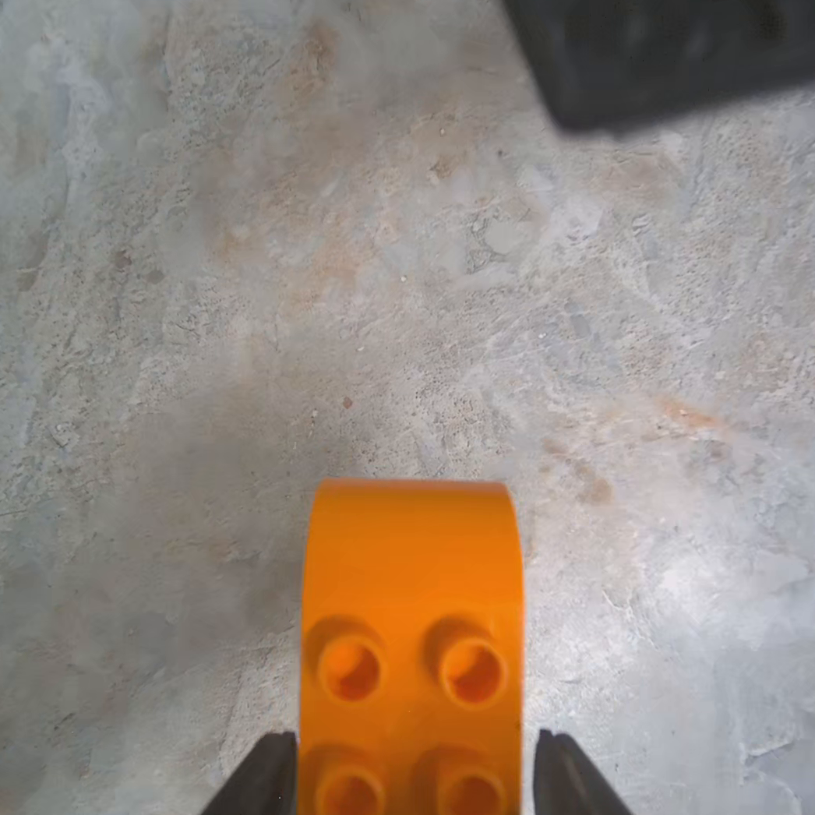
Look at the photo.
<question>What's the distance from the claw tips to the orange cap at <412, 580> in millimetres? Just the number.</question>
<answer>42</answer>
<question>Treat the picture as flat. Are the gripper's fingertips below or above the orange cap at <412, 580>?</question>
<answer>below</answer>
